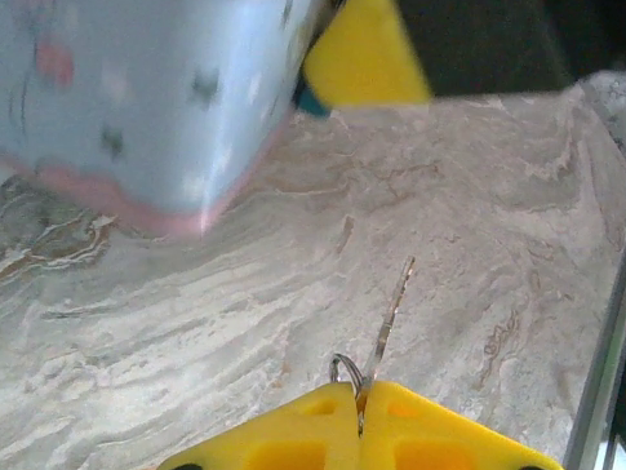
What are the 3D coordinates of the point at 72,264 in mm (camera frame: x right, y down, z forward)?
(-81, 10, 178)

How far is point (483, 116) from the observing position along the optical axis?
39.5cm

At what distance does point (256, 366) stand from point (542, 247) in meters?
0.27

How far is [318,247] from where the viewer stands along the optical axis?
9.66 inches

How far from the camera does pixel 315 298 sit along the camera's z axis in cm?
23.4

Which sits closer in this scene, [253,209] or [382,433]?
[382,433]

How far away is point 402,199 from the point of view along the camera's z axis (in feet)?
0.97

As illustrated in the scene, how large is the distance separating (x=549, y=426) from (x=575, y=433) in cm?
3.0

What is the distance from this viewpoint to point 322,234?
0.25 metres

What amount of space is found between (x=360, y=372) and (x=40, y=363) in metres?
0.13

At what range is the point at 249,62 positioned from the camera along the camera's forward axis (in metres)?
0.10

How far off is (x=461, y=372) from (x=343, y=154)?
137 millimetres

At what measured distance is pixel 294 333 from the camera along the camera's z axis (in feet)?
0.72

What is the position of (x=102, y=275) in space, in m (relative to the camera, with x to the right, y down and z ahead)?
(-0.073, 0.014, 0.183)

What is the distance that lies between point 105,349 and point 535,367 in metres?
0.26

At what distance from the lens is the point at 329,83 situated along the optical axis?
14.4cm

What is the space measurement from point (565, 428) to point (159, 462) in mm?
263

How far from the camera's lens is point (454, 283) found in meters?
0.30

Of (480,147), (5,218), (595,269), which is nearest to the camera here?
(5,218)

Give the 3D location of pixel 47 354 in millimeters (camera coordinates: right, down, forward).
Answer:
(-83, 37, 165)

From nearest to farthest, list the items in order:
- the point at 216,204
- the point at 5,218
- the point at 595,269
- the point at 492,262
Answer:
the point at 216,204 < the point at 5,218 < the point at 492,262 < the point at 595,269

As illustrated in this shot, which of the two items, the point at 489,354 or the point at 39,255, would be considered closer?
the point at 39,255

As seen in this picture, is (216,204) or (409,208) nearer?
(216,204)
